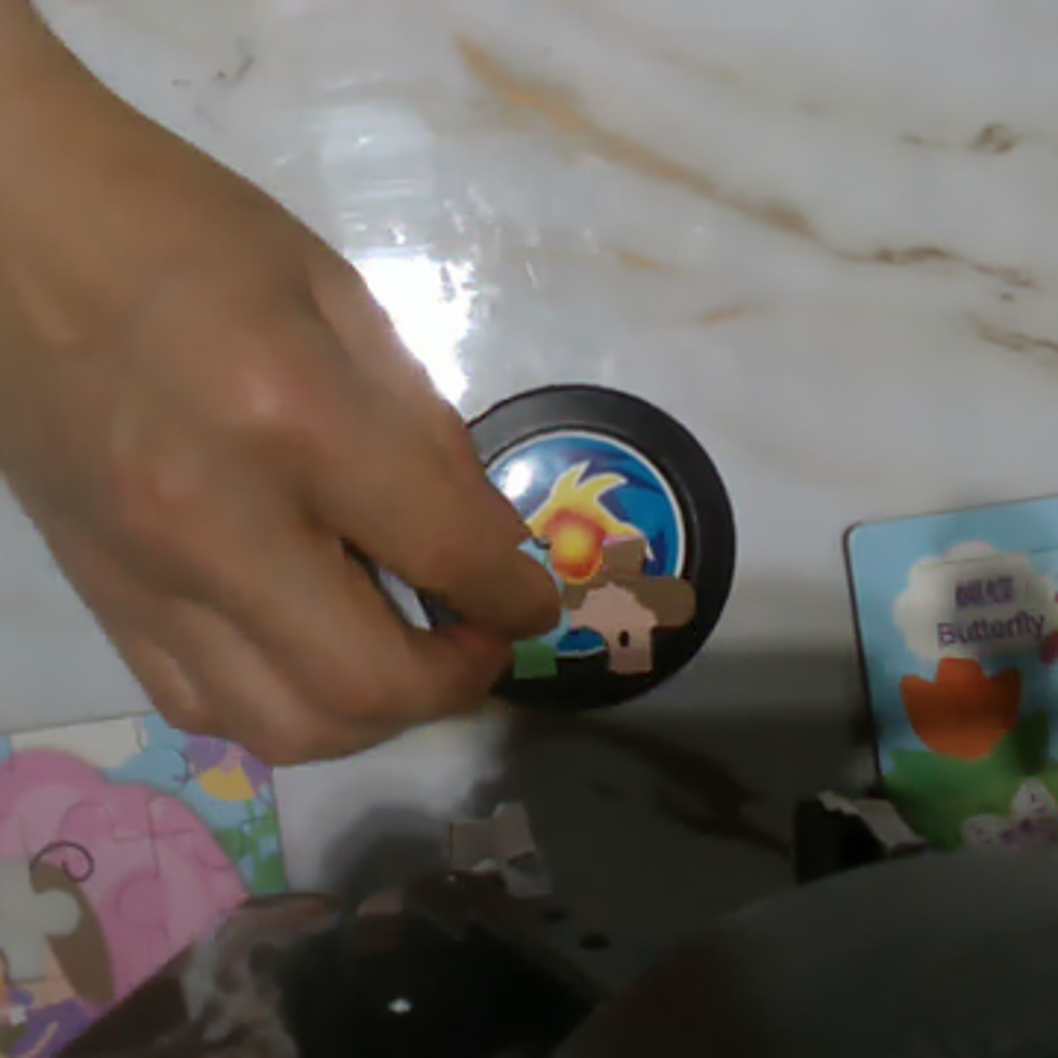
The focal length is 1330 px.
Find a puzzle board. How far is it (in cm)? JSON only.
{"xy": [13, 865], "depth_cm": 32.5}
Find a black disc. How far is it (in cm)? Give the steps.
Pixel: (601, 468)
Edges: (594, 389), (625, 702)
Apparent size = √((625 - 594)² + (702 - 389)²) = 315 px
Real size ≈ 7.0 cm
Depth = focal length · real size / apparent size = 1330 · 7.0 / 315 = 29.6 cm
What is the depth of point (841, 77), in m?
0.321
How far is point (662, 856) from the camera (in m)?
0.327
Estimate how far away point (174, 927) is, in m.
0.326
